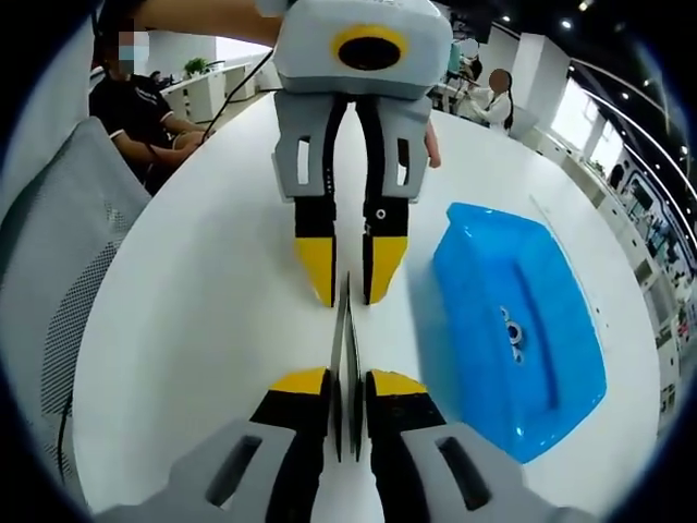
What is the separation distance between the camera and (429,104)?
99 mm

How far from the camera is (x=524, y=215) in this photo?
0.258 meters

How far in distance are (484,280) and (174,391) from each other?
195 millimetres

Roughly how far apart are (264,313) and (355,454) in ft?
0.337

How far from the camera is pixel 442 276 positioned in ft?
0.529

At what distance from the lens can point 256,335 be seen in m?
0.129

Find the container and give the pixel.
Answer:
(545, 361)

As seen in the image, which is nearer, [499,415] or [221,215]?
[499,415]

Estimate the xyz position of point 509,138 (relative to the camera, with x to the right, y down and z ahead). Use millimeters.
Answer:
(557, -446, 572)

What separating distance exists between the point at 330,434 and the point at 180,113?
152.98 inches

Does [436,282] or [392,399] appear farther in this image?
[436,282]

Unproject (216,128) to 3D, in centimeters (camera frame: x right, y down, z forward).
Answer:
(-161.9, -166.9, 206.7)

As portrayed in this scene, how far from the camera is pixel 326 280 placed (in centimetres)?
12.9

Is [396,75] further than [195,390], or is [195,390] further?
[195,390]

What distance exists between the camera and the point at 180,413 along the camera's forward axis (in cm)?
8.9

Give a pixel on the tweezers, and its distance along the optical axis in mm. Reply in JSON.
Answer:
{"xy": [346, 349], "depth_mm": 132}

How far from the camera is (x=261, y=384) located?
11.2cm

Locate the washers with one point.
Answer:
(512,330)

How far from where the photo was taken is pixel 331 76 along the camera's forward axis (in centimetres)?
7.5

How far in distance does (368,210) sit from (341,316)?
6.8cm
